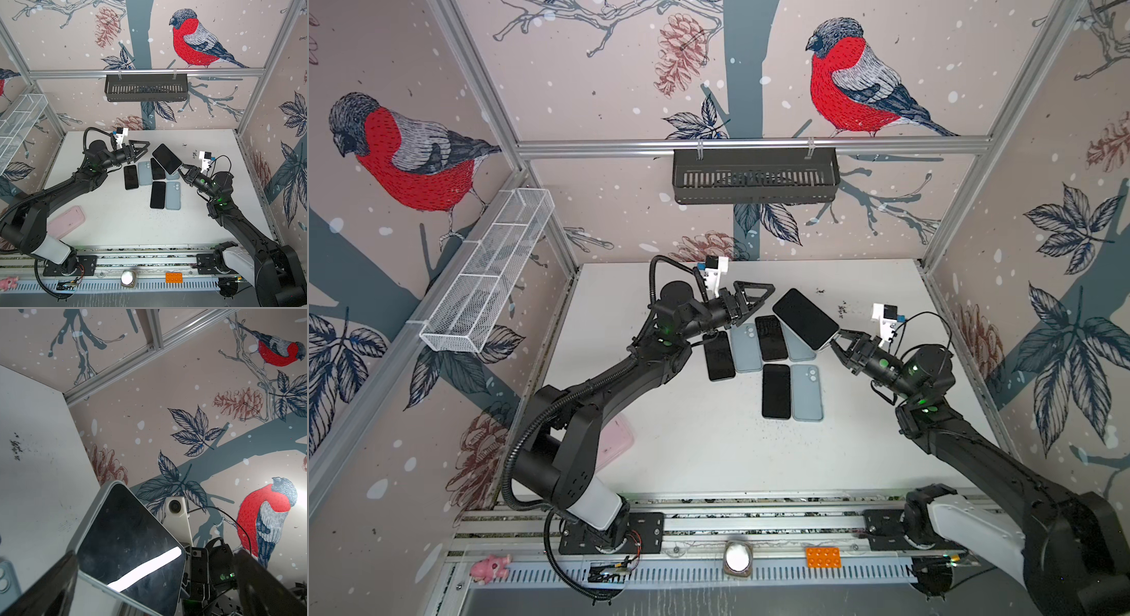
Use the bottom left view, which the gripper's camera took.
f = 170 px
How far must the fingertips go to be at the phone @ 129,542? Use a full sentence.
Right now, the phone @ 129,542 is 59 mm from the gripper tips.
